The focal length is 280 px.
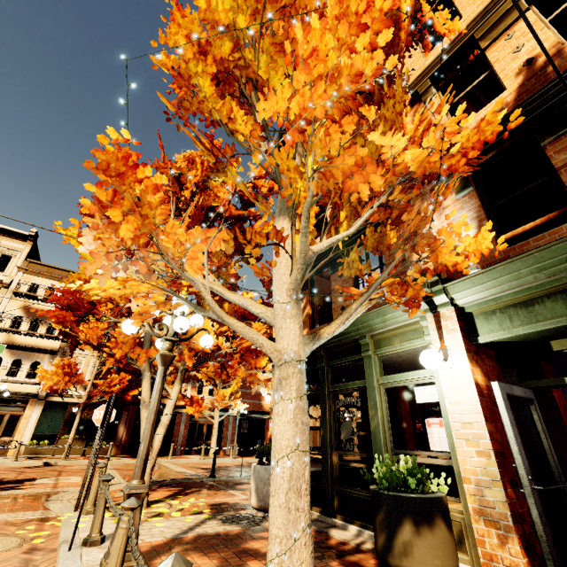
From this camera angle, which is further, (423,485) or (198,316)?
(198,316)

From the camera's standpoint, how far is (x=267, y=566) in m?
2.05

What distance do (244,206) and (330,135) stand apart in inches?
368

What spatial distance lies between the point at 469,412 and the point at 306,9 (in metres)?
5.44

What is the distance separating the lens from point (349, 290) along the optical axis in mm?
3760

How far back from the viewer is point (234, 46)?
3.01 meters

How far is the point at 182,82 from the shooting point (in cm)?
333

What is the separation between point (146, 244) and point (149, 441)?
3.17 meters

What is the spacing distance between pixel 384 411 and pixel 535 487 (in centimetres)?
233

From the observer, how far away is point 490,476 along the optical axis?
373 centimetres

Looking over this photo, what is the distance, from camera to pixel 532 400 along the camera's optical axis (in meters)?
4.43

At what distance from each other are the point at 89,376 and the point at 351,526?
21173 mm

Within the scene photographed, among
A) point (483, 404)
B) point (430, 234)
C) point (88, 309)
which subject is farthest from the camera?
point (88, 309)

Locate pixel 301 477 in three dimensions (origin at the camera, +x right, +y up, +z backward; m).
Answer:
(0.14, -1.54, -2.25)

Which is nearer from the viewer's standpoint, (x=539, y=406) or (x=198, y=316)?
(x=198, y=316)

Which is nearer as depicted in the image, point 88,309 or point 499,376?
point 499,376

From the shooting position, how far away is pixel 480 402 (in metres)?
4.07

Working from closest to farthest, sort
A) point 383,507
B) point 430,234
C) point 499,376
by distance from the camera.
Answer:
point 430,234 < point 383,507 < point 499,376

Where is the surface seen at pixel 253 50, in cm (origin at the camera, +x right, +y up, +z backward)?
(-31, 244, -298)

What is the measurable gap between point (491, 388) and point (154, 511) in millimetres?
6924

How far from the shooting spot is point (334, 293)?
7.71 meters

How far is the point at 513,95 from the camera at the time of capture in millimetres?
5043

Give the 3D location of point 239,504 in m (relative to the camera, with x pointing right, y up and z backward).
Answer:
(-1.08, -5.45, -6.98)
